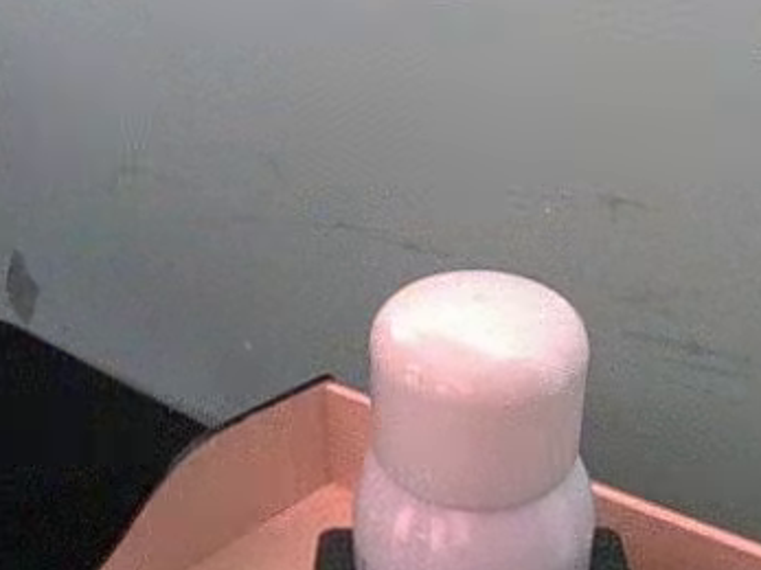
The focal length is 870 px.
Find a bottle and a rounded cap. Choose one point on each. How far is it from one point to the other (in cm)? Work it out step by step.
Bottle: at (474, 507), depth ≈ 12.6 cm
Rounded cap: at (481, 354), depth ≈ 11.8 cm
Gap across the image ≈ 2.3 cm
Depth gap = 12.6 - 11.8 = 0.8 cm
Distance = √(gap across the image² + depth gap²) = √(2.3² + 0.8²) = 2.4 cm
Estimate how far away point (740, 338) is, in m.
0.356
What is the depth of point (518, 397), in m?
0.118
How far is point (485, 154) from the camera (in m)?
0.413
